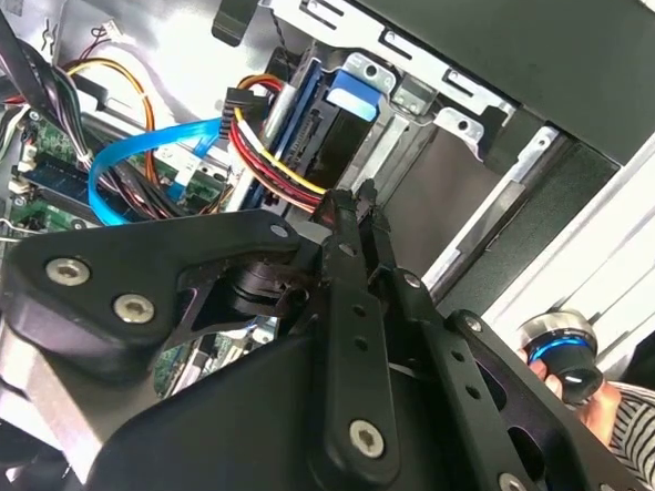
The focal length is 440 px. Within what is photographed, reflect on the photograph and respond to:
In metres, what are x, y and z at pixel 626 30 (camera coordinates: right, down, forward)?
(0.081, -0.058, 0.119)

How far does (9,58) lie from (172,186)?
10.6 centimetres

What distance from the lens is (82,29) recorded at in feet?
0.89

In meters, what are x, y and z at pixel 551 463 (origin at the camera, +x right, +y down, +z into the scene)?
(0.046, 0.045, 0.089)

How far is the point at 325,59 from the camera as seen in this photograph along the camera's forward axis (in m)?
0.15

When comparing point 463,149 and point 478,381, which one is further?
point 463,149

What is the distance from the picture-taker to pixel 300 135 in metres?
0.16

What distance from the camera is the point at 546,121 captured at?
135 mm

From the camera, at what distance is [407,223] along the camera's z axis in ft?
0.89

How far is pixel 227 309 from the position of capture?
4.15 inches

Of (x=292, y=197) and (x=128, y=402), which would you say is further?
(x=292, y=197)

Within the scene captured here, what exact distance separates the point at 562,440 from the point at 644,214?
0.33m

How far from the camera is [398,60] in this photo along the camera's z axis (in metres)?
0.13

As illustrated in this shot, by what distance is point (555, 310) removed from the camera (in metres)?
0.39

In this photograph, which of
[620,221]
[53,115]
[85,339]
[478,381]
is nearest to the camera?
[85,339]

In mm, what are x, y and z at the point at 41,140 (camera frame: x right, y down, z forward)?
(-197, -73, 298)

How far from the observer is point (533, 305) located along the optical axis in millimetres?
389

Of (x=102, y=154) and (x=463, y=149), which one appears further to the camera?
(x=463, y=149)

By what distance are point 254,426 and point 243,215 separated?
5.7cm

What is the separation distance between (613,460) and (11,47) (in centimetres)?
23.4

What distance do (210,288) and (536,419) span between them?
79mm

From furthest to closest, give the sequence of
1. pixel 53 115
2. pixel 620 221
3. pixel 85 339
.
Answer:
pixel 620 221 → pixel 53 115 → pixel 85 339

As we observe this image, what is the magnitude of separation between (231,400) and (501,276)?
4.79 inches
